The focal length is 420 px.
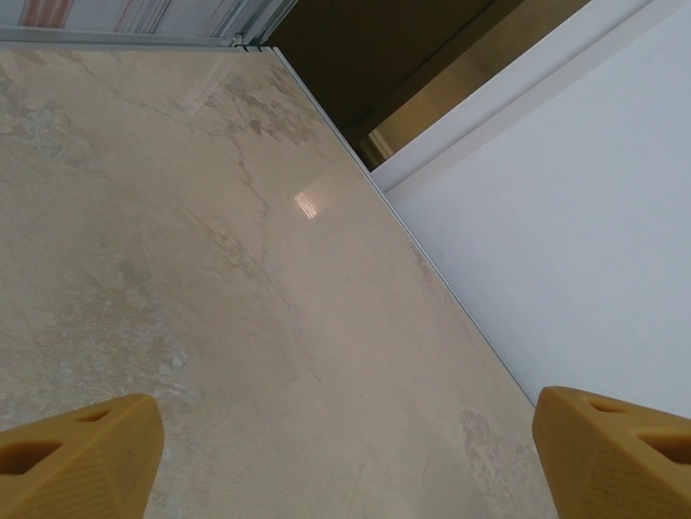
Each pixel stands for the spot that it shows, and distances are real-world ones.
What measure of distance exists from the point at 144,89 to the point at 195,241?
0.453 feet

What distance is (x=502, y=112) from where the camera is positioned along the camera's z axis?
21.13 inches

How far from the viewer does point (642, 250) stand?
1.722 ft

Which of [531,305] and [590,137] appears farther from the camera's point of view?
[531,305]

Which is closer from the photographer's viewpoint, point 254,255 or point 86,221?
point 86,221

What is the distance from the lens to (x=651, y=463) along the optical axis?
0.212 feet

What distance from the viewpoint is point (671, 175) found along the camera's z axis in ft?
1.586

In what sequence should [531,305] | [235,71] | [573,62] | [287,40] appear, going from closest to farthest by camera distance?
[235,71] < [573,62] < [531,305] < [287,40]

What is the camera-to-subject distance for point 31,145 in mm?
246

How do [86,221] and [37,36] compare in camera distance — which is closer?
[86,221]

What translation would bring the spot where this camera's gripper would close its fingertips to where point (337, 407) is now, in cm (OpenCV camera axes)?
(-0.4, 7.9, 22.4)

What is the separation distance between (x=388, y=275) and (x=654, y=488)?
1.314ft

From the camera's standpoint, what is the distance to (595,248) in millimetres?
549

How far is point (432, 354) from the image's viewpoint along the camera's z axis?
0.448 metres

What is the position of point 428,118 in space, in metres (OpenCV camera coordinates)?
(0.119, -0.189, 0.575)

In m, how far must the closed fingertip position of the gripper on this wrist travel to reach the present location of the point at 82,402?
0.170

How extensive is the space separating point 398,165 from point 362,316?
0.304 m

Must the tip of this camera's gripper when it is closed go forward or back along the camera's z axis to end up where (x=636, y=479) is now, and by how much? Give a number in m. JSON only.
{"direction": "back", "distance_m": 0.030}

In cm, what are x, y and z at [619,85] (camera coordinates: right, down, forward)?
(31.8, -19.5, 47.5)

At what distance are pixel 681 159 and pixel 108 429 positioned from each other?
0.603 meters

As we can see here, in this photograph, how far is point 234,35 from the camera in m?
0.513

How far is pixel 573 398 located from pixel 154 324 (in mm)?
226

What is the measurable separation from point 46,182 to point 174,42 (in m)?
0.286

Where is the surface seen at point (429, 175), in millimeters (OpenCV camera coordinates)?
(127, -117, 608)

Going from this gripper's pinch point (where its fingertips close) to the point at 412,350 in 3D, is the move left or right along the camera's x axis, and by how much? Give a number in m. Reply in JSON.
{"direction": "right", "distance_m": 0.071}

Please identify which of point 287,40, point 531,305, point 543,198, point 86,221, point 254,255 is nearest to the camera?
point 86,221

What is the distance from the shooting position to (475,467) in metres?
0.405
